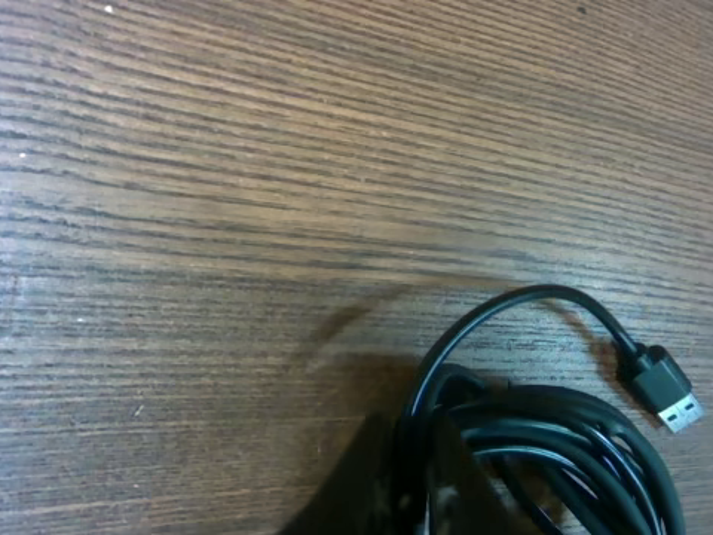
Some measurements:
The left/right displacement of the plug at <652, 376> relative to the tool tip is 6.9 centimetres right.
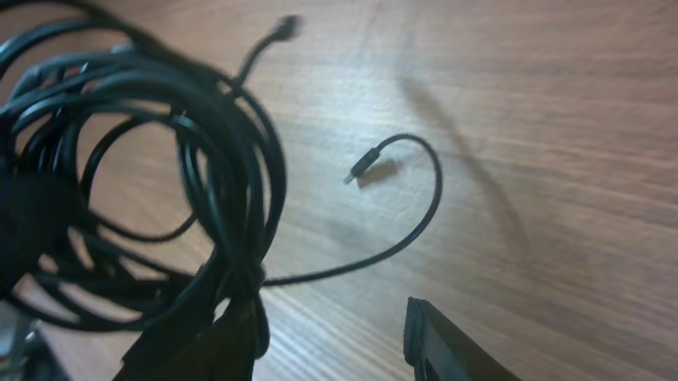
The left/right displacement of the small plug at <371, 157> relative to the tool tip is 2.4 centimetres right.
